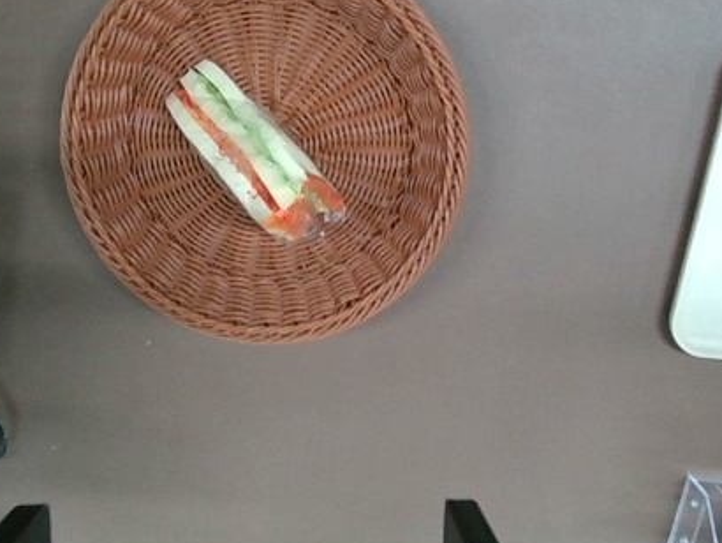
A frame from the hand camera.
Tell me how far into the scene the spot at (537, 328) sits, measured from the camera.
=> 23 in
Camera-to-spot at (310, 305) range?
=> 21 in
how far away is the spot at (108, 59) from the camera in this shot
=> 19 in
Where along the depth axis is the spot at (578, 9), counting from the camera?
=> 20 in
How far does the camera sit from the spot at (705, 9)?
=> 20 in
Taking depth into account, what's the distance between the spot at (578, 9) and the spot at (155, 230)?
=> 15 in
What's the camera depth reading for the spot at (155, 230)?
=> 21 in
